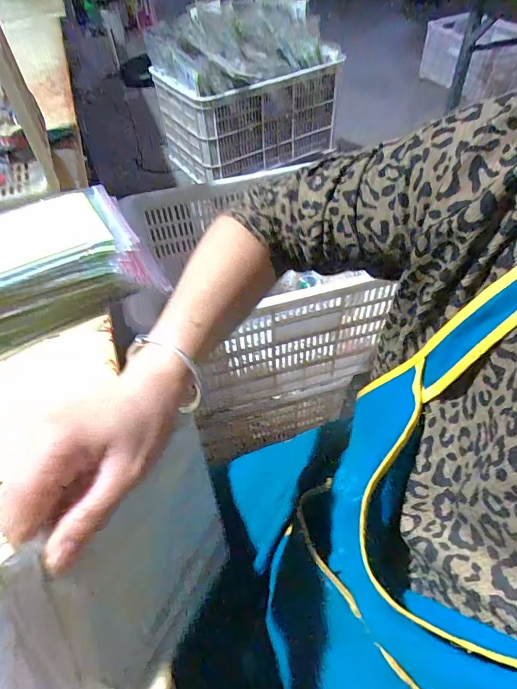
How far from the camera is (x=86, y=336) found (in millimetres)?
493

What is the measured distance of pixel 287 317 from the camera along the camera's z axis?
2.347 ft

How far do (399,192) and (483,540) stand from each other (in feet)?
0.745

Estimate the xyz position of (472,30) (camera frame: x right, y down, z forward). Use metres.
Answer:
(1.078, -1.583, 2.030)

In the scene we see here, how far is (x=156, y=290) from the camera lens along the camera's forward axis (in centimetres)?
54.4

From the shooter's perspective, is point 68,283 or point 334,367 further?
point 334,367

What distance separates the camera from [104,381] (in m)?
0.450

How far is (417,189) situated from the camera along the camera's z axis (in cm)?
26.6

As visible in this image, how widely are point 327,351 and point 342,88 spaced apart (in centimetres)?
130.9

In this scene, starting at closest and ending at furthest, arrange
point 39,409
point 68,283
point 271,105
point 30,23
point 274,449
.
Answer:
point 39,409 → point 68,283 → point 274,449 → point 271,105 → point 30,23

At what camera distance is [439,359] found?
0.261 m

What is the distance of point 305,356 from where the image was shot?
2.669ft

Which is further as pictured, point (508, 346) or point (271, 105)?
point (271, 105)

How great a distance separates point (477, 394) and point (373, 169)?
0.174 metres

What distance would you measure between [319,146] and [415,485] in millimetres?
1647

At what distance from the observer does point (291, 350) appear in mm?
788

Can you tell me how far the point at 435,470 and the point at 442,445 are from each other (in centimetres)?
1.8

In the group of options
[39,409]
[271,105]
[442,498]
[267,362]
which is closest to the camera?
[442,498]

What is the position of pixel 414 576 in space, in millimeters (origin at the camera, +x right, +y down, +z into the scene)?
(115, 171, 297)

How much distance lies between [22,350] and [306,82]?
1.396 metres

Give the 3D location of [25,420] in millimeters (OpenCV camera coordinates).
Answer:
(-244, 80, 423)

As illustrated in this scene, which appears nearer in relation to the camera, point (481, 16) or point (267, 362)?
point (267, 362)

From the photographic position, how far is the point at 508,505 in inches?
8.40
